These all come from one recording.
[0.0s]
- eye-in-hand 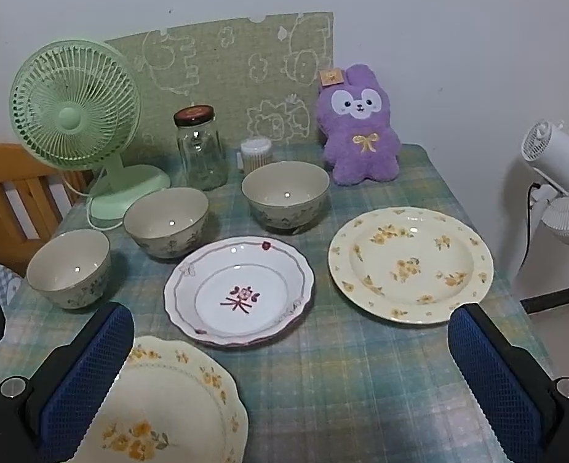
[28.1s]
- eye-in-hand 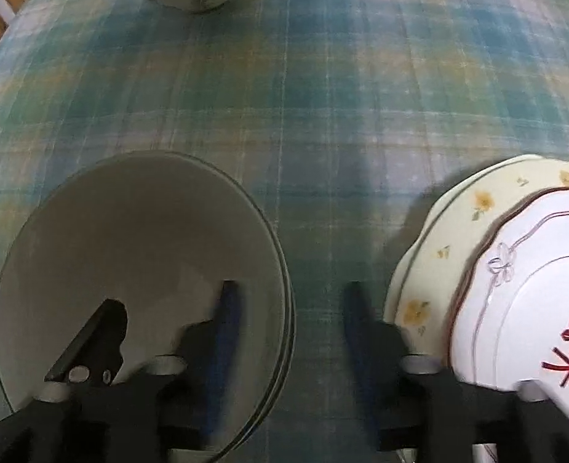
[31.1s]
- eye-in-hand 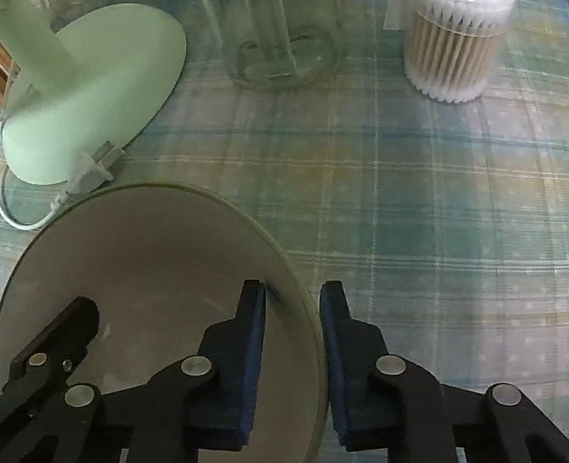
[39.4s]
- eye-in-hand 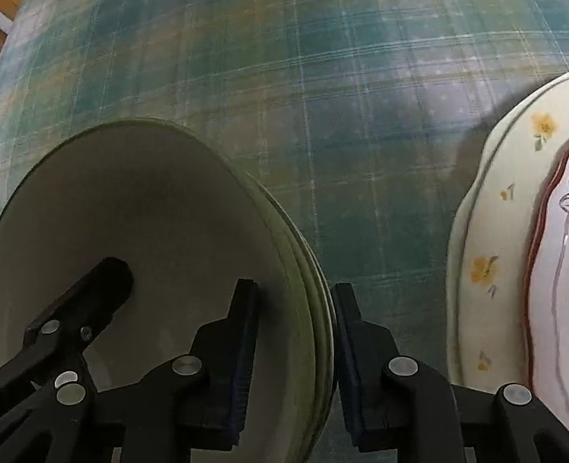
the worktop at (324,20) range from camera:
0.207 m
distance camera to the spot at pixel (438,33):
0.187 m
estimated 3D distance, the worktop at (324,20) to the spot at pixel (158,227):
0.163 m
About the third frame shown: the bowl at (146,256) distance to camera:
0.146 m
